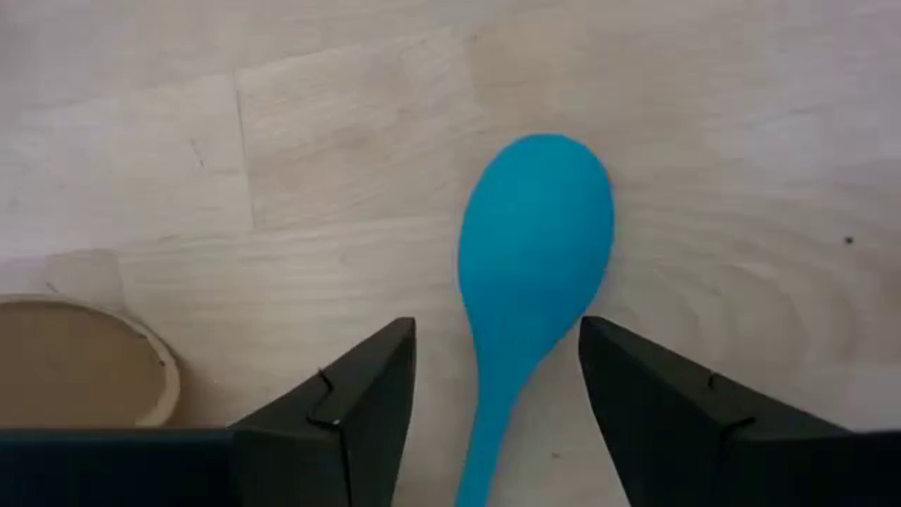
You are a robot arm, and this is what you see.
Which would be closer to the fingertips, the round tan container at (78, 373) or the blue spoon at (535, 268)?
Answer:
It's the blue spoon.
